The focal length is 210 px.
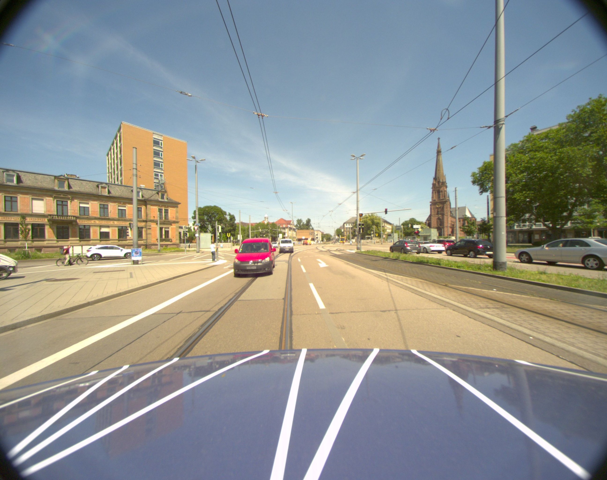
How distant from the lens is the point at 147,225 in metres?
45.3

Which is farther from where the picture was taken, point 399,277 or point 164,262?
point 164,262

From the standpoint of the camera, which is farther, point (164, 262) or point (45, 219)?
point (45, 219)

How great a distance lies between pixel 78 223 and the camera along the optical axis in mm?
38243

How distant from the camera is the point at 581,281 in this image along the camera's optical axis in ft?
23.4

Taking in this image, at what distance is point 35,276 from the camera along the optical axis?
1073 cm

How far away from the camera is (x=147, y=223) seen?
4541 cm

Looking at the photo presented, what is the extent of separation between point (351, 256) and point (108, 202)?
48010 mm

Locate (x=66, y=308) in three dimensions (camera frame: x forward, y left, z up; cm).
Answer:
(556, 621, -171)

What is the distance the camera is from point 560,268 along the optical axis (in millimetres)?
11376

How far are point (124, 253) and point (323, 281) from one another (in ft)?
83.8

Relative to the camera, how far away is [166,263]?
18421 mm

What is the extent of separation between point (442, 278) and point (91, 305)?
11.8 metres

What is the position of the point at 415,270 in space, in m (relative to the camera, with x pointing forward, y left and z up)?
(10.93, -5.67, -1.46)

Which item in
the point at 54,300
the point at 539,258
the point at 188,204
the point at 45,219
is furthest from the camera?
the point at 188,204

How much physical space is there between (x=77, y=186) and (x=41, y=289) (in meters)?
46.6

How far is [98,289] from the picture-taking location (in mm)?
7739

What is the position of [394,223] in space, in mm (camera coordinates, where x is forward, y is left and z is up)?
(72445, -30377, 6504)

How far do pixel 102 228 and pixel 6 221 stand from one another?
1067 centimetres

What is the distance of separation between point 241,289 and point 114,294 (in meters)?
4.00

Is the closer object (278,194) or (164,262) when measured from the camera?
(278,194)

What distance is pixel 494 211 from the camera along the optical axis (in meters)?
8.61

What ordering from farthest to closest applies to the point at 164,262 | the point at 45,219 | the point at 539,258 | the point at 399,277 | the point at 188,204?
the point at 188,204 > the point at 45,219 > the point at 164,262 > the point at 539,258 > the point at 399,277
